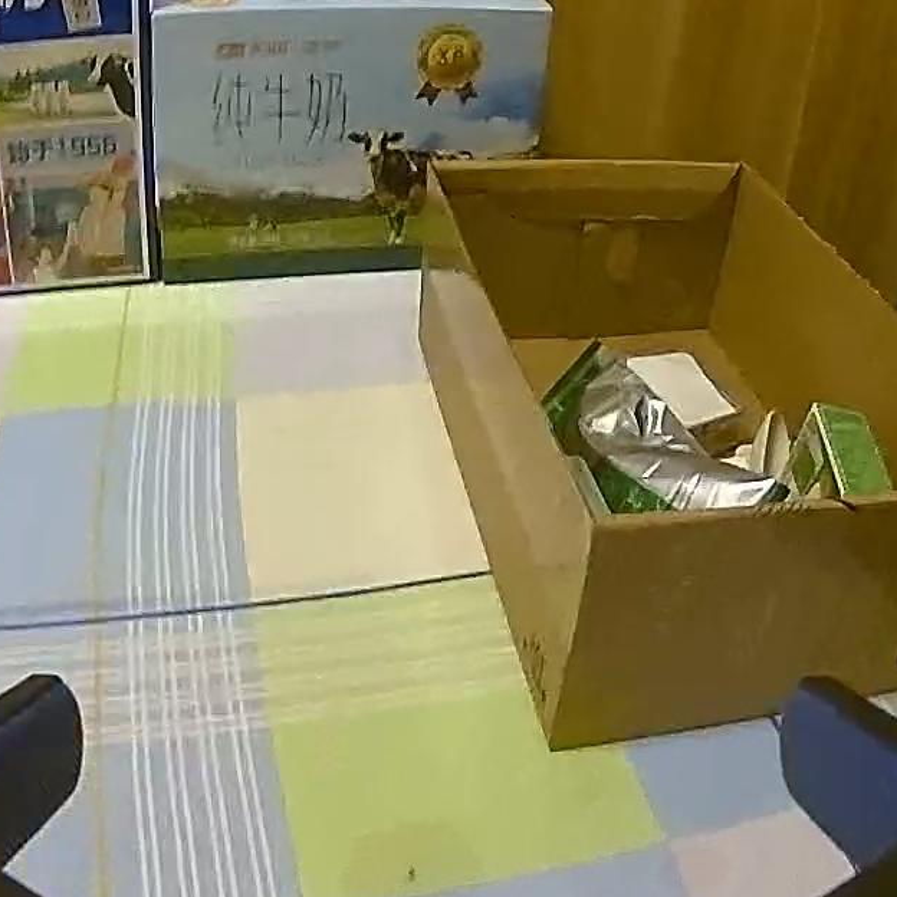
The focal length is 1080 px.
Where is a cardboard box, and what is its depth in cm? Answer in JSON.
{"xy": [316, 92], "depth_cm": 68.2}
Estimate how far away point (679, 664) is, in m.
0.419
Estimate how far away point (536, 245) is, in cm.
66.2
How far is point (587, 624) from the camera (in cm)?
39.4
